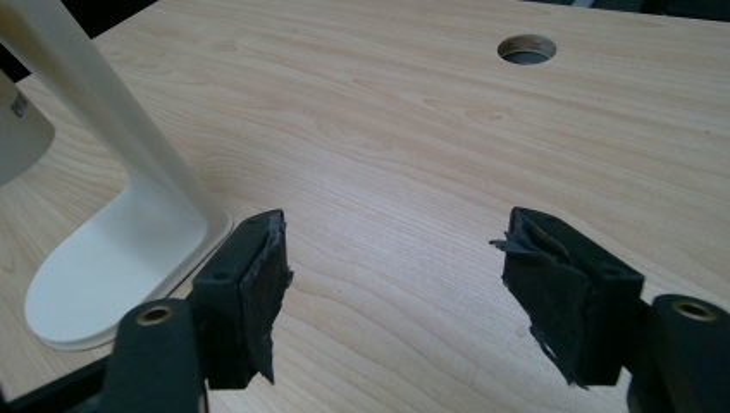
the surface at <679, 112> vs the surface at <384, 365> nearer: The surface at <384, 365>
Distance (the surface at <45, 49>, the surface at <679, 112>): 36.7 cm
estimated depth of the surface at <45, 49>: 15.5 cm
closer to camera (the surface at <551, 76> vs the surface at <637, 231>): The surface at <637, 231>
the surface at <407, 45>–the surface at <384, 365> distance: 30.2 cm
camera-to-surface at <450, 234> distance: 23.2 cm
